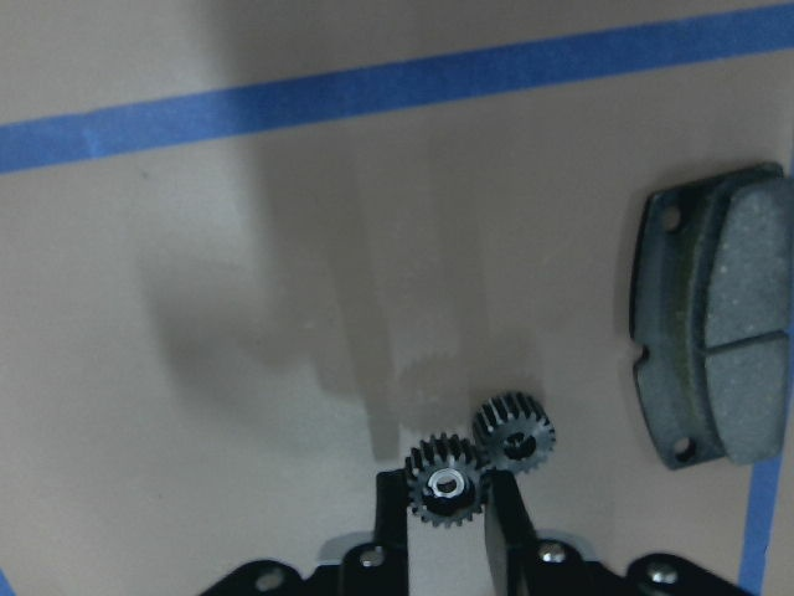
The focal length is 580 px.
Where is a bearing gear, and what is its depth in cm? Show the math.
Position in the image: (514, 428)
Endpoints: (491, 400), (538, 466)
Apparent size = sqrt((538 - 491)^2 + (466 - 400)^2) = 81 px
Physical size ≈ 2.2 cm
Depth = focal length * physical size / apparent size = 580 * 2.2 / 81 = 15.8 cm
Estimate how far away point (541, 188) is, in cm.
14.3
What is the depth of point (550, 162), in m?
0.141
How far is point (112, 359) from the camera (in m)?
0.147
